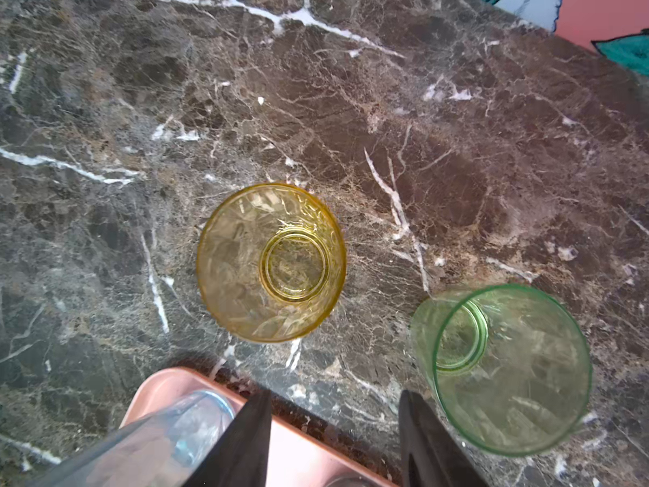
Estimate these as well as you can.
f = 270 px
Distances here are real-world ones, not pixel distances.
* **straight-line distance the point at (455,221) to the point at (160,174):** 26.8 centimetres
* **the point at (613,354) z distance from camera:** 22.1 centimetres
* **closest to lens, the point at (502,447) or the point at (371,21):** the point at (502,447)
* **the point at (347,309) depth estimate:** 23.6 centimetres
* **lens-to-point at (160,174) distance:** 25.6 centimetres
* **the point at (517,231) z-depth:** 23.4 centimetres
